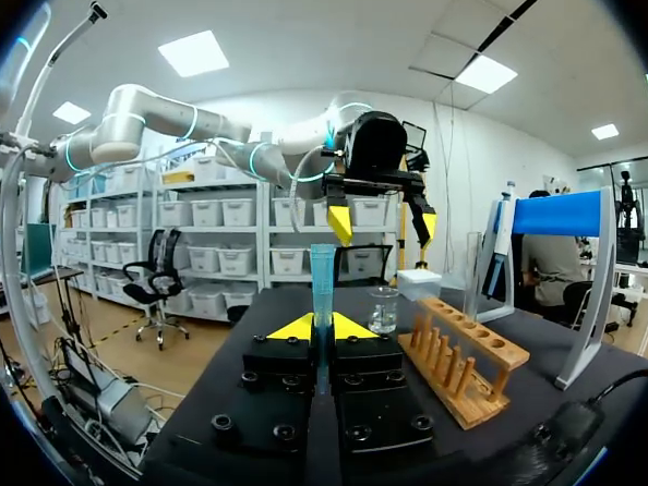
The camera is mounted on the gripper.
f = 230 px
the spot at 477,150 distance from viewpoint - 2.46 m
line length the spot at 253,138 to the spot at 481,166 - 2.97 m
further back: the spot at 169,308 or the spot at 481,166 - the spot at 481,166
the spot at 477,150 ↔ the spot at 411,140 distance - 1.60 m
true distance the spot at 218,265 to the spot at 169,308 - 0.82 m
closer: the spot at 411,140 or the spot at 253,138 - the spot at 411,140
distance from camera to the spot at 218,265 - 1.94 m
